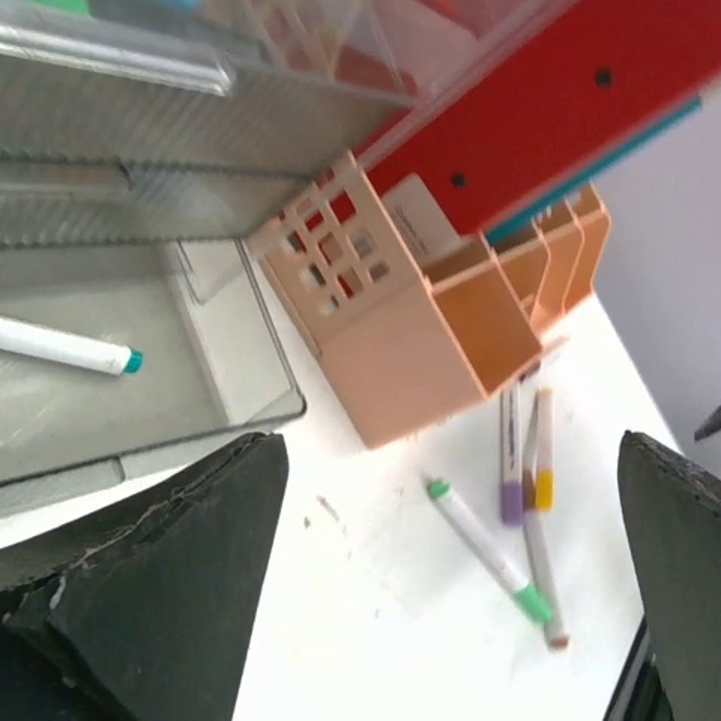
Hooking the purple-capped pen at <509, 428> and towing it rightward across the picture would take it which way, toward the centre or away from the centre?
Away from the centre.
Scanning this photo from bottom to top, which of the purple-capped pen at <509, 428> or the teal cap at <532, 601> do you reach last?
The purple-capped pen.
